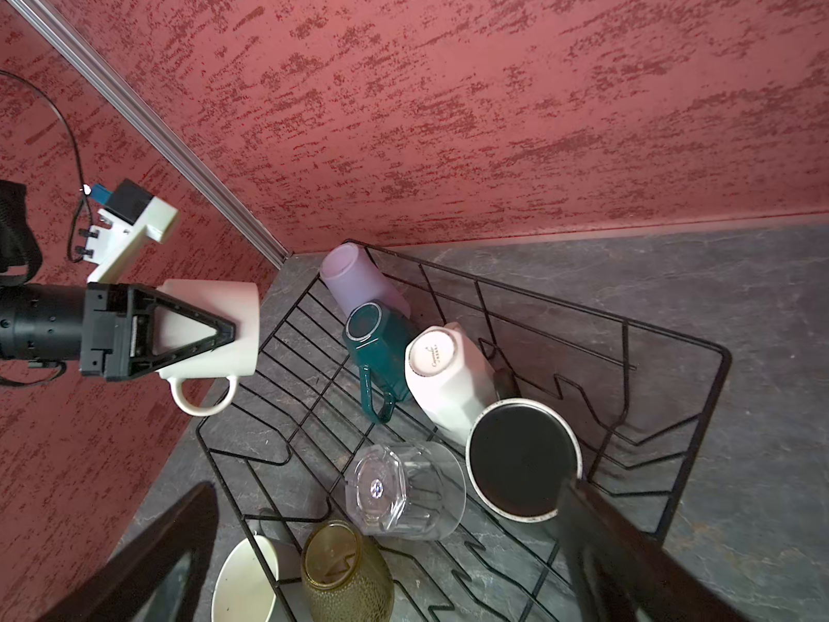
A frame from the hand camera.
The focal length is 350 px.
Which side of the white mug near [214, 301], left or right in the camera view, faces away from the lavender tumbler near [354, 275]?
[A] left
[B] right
[A] left
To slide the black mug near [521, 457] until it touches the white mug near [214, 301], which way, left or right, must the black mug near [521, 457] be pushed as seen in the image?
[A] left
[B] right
[A] left
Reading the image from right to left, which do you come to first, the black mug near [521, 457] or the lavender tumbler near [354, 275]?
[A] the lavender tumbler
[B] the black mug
[B] the black mug
